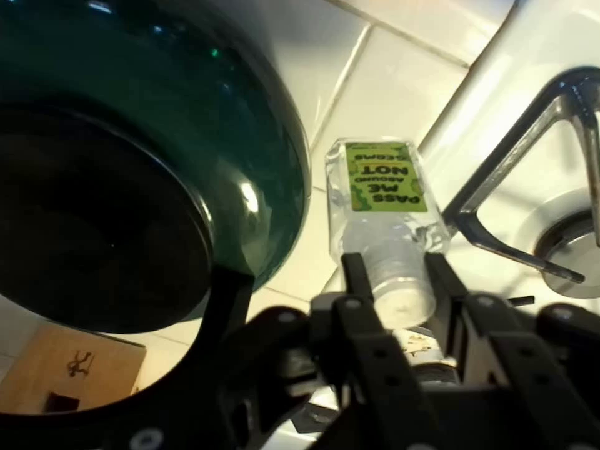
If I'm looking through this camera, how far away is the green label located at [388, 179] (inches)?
8 in.
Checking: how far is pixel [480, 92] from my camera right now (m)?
0.27 m.
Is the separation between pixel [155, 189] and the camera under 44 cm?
Yes.
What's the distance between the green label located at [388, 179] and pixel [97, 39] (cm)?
14 cm.
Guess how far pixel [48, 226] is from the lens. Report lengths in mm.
222 mm.
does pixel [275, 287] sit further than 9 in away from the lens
Yes.
